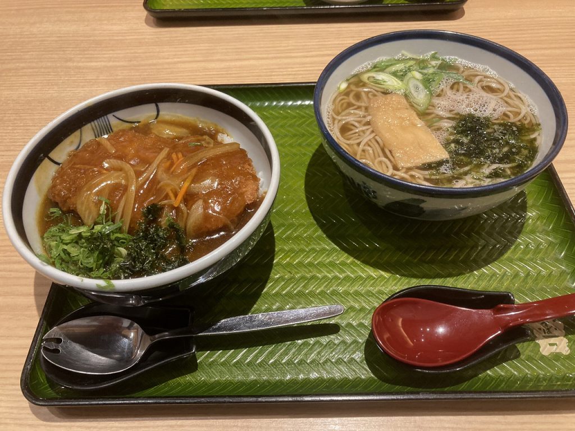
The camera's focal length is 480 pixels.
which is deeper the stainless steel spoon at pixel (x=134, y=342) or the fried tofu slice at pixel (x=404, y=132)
fried tofu slice
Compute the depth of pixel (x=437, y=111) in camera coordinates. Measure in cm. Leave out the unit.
37.8
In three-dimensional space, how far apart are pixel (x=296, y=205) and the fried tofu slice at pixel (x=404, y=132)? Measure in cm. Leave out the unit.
9.7
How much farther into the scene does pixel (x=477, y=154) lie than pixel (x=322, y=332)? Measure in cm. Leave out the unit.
5.1
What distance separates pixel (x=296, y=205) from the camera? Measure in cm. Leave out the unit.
35.8
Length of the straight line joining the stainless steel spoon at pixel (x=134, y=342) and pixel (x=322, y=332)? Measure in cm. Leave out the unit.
11.2
